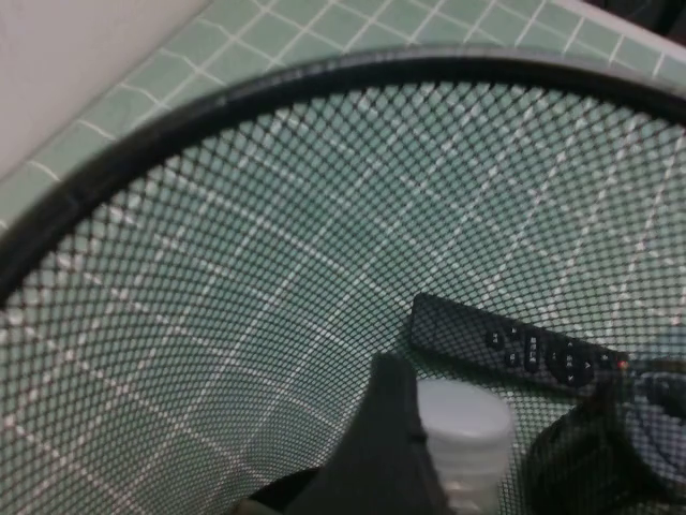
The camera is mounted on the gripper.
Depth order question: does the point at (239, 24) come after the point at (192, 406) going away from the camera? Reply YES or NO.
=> YES
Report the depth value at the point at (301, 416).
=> approx. 37.7 centimetres
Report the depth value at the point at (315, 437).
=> approx. 37.2 centimetres
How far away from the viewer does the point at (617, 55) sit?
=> approx. 57.2 centimetres
